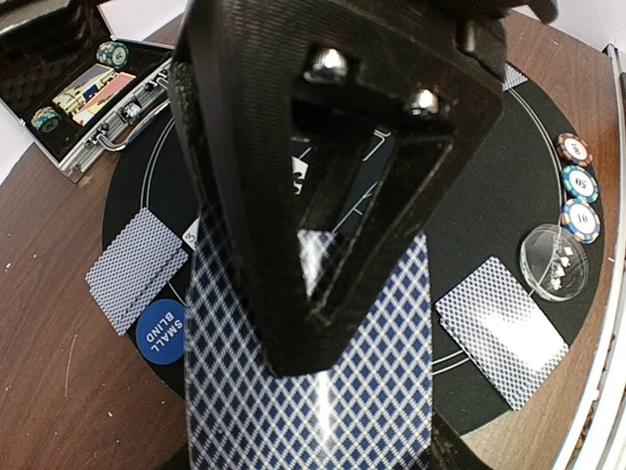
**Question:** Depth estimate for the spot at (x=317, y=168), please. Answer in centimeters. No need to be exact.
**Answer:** It's 10 cm away.

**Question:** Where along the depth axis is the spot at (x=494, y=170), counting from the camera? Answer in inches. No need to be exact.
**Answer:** Approximately 10 in.

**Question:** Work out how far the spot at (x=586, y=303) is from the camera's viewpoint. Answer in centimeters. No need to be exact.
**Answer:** Depth: 19 cm.

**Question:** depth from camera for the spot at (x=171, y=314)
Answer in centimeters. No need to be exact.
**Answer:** Approximately 22 cm.

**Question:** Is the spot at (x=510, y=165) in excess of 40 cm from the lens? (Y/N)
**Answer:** N.

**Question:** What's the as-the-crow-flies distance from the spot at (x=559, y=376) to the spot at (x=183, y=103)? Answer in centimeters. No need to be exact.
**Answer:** roughly 26 cm

